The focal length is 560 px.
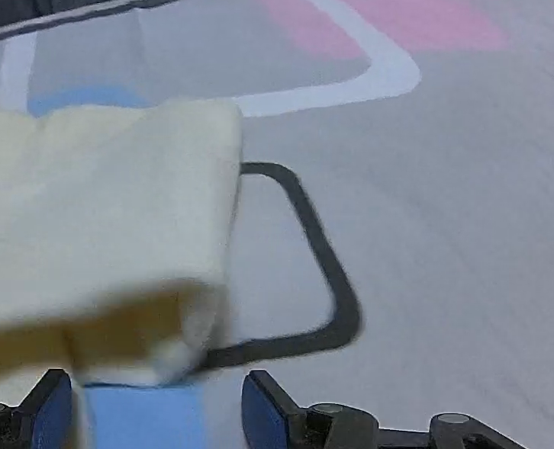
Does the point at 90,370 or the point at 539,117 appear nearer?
the point at 90,370

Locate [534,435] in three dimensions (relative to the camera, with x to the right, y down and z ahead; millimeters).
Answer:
(79, 60, 148)

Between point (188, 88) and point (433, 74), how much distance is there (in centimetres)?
13.9

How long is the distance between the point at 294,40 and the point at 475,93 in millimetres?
119

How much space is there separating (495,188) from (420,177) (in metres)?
0.033

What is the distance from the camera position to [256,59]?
1.066ft

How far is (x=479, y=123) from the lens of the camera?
0.884ft

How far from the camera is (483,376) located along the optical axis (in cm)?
16.3

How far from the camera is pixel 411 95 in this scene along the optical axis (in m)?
0.289

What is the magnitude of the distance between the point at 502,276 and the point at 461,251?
1.9 centimetres

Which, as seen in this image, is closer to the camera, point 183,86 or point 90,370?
point 90,370

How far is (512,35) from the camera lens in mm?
349

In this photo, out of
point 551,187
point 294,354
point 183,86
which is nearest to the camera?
point 294,354

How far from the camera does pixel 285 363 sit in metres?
0.168

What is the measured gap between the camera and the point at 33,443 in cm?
8.7

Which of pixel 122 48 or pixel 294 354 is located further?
pixel 122 48

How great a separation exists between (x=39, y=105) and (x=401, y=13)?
0.821 ft

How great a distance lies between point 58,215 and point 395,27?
268 millimetres

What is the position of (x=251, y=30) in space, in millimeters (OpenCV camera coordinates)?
(-13, -126, 357)

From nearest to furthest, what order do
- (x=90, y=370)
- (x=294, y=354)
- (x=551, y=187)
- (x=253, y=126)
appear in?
(x=90, y=370) < (x=294, y=354) < (x=551, y=187) < (x=253, y=126)

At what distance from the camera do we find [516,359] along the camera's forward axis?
0.168 meters

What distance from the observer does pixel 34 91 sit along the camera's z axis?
0.312 metres

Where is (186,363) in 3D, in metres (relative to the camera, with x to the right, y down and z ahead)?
(-0.026, 0.041, 0.163)
